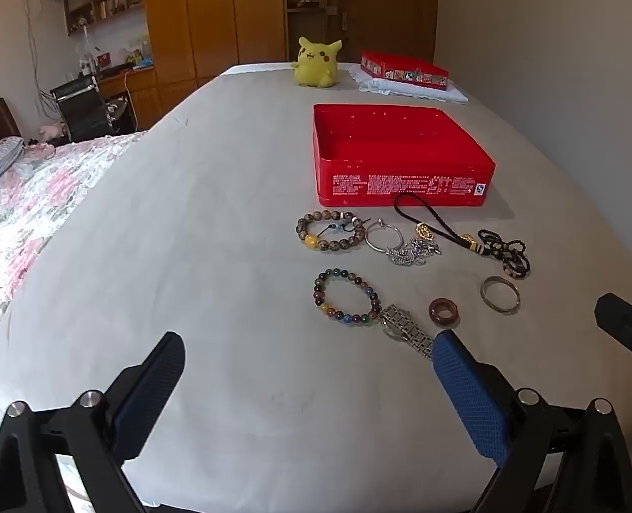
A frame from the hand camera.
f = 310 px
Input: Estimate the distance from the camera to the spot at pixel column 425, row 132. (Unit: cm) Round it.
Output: From the viewpoint of this photo, the spot at pixel column 425, row 132 is 54 cm away.
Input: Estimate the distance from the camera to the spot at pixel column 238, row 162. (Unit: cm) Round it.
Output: From the viewpoint of this photo, the spot at pixel column 238, row 162 is 48 cm away.
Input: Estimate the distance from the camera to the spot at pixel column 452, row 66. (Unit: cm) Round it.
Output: From the viewpoint of this photo, the spot at pixel column 452, row 66 is 199 cm away.
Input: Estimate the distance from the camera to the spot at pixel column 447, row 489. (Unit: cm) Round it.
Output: From the viewpoint of this photo, the spot at pixel column 447, row 489 is 16 cm away.
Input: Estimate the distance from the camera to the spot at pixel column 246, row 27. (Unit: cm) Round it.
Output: From the viewpoint of this photo, the spot at pixel column 246, row 27 is 174 cm away.
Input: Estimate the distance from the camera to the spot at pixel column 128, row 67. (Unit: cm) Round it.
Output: From the viewpoint of this photo, the spot at pixel column 128, row 67 is 205 cm away.
